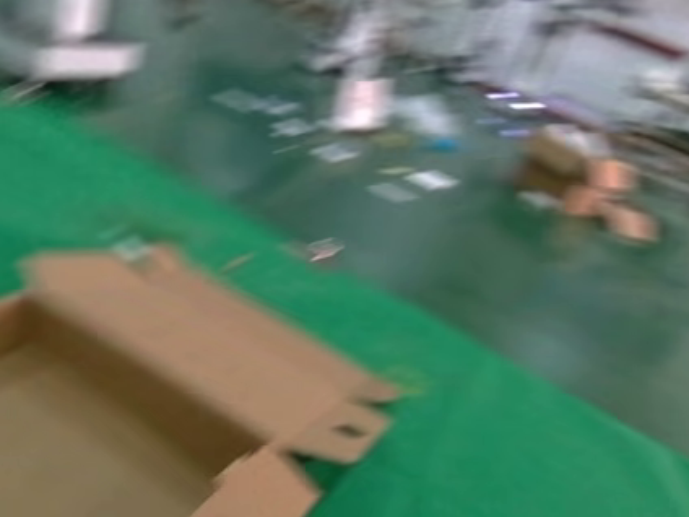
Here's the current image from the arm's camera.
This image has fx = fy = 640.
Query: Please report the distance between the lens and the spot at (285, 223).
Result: Roughly 274.9 cm.
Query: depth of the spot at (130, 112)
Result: That's 316.6 cm.
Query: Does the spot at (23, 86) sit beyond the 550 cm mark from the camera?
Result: no
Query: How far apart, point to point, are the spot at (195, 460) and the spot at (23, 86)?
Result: Somewhere around 304.2 cm.
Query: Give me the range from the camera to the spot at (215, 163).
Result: I'd say 301.8 cm.
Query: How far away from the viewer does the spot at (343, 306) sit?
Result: It's about 74.0 cm away.
